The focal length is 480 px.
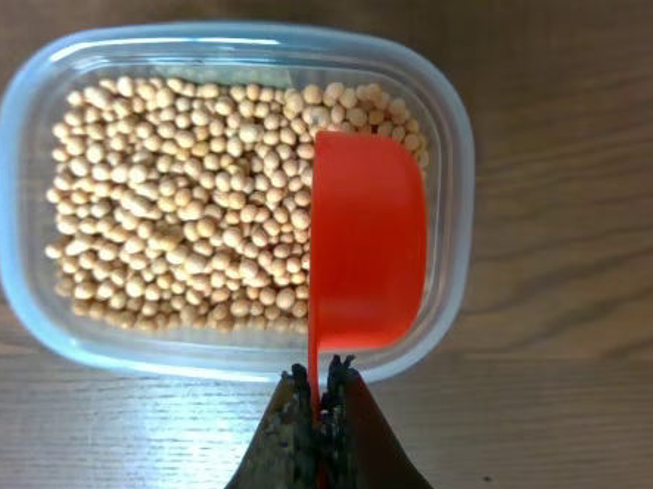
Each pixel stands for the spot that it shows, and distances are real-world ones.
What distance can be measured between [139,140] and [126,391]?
0.445 ft

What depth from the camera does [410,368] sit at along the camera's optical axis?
23.8 centimetres

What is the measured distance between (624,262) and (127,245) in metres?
0.224

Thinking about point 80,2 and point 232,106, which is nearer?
point 232,106

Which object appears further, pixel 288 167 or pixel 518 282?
pixel 518 282

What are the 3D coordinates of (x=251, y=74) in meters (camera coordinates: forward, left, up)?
(0.167, 0.027, 0.060)

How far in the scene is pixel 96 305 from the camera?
0.172 m

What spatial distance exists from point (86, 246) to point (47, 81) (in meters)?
0.058

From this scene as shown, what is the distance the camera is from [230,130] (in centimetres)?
17.7

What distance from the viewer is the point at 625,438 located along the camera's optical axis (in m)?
0.243

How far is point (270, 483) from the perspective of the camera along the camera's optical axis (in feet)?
0.201

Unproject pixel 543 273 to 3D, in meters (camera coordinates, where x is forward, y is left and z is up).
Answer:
(0.233, -0.104, -0.014)

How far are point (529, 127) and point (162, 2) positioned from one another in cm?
18.1

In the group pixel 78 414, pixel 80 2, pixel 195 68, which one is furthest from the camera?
pixel 78 414

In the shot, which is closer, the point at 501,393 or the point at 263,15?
the point at 263,15

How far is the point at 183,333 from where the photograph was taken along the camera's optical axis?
174 mm

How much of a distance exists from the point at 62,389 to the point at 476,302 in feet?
0.701

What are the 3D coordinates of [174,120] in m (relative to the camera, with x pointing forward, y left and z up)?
(0.172, 0.056, 0.046)

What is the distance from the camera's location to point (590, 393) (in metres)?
0.240

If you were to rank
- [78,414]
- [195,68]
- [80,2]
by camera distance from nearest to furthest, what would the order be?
[195,68], [80,2], [78,414]

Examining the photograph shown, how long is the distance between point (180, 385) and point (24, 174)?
128 millimetres

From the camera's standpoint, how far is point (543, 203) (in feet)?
0.753

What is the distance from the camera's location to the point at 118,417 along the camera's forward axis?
0.794 ft
